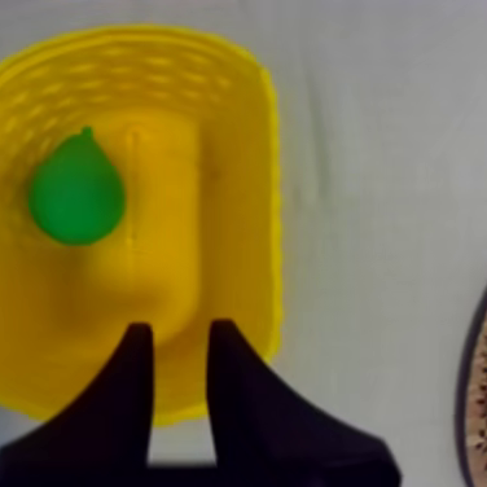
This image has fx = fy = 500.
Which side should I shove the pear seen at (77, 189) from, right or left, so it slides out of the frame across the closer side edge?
right
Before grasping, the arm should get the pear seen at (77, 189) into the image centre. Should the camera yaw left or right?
left
